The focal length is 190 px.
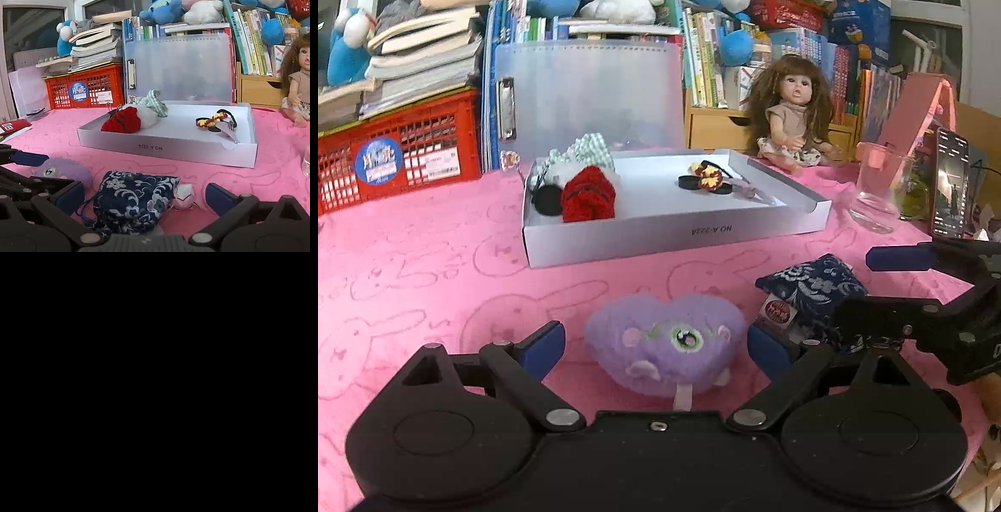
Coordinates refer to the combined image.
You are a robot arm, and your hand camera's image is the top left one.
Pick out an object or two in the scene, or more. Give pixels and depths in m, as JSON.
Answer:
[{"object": "white shallow box", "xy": [167, 150], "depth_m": 0.263}, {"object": "plush", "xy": [64, 171], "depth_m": 0.198}, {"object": "dark blue floral pouch", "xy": [133, 199], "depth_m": 0.146}]

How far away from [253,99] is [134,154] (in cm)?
39.5

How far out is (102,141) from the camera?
1.013 feet

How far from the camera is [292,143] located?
0.27m

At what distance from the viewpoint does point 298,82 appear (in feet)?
1.19

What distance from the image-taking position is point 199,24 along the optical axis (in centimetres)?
51.1

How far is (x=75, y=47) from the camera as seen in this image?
618mm

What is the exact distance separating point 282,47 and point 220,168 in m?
0.44

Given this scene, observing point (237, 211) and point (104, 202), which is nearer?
point (237, 211)

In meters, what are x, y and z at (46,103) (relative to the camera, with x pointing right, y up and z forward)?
(-0.472, 0.104, 0.738)

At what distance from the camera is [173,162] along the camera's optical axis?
257 mm

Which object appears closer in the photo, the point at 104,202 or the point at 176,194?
the point at 104,202

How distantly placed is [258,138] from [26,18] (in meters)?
0.95

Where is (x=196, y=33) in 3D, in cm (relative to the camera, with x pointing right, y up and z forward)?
(13.0, 28.8, 53.9)

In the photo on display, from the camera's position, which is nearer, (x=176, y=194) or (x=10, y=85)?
(x=176, y=194)

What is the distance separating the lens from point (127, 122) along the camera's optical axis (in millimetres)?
354

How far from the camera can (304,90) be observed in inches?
13.96

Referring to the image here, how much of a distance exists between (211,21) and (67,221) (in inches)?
23.86
